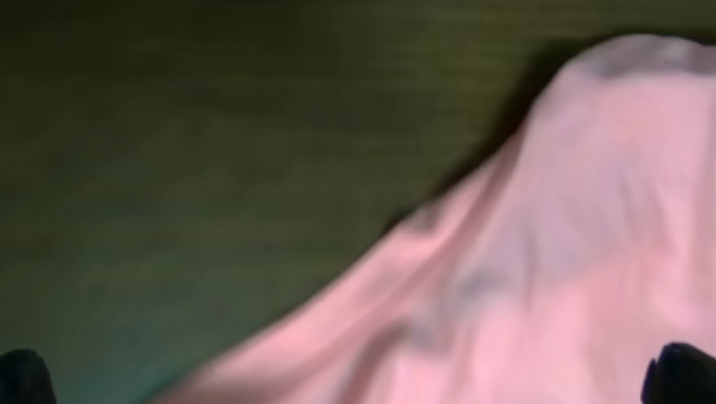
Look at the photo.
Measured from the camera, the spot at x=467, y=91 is 9.1 in away.
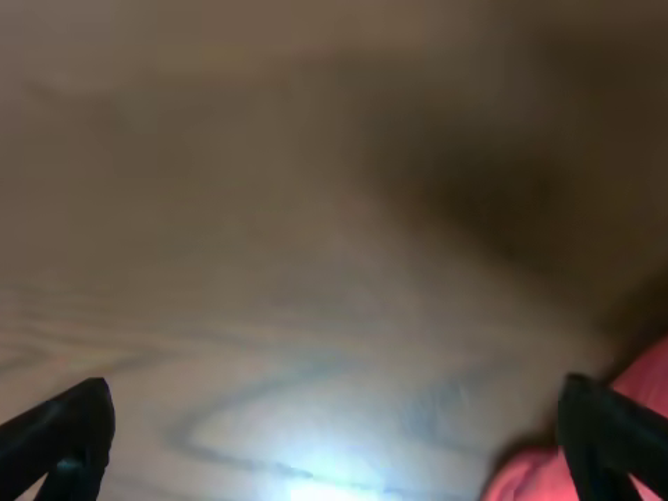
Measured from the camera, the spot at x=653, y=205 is 9.1 in away.
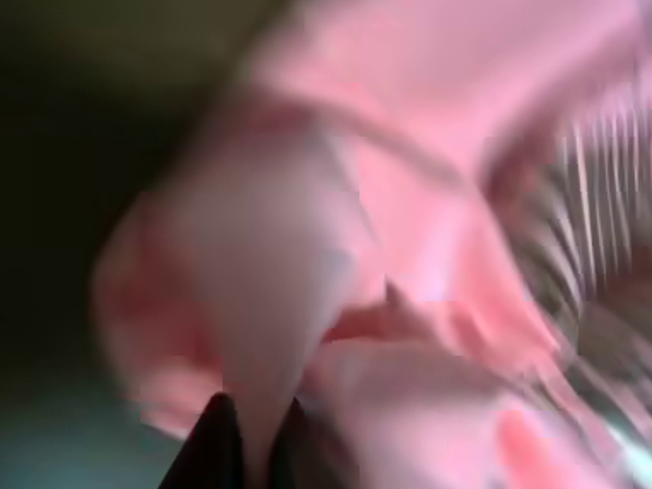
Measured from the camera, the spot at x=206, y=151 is 6.4 in away.
